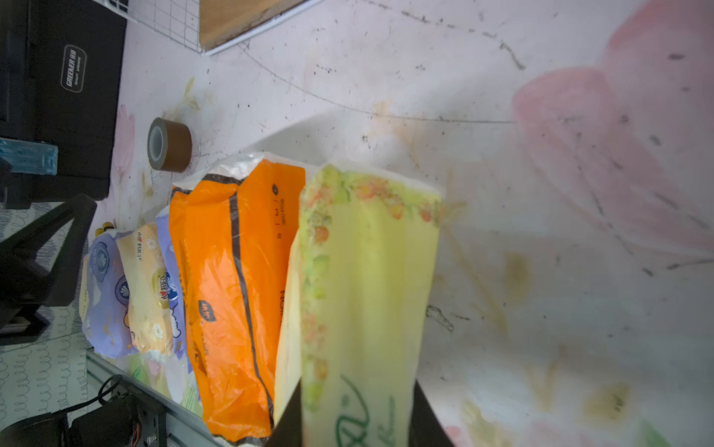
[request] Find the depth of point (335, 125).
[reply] 18.4 cm
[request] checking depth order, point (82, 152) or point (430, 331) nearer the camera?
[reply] point (430, 331)
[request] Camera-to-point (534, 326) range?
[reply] 12.1 cm
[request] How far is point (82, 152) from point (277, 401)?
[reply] 53.5 cm
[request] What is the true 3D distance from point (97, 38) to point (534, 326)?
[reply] 62.8 cm
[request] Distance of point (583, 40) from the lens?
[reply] 11.1 cm
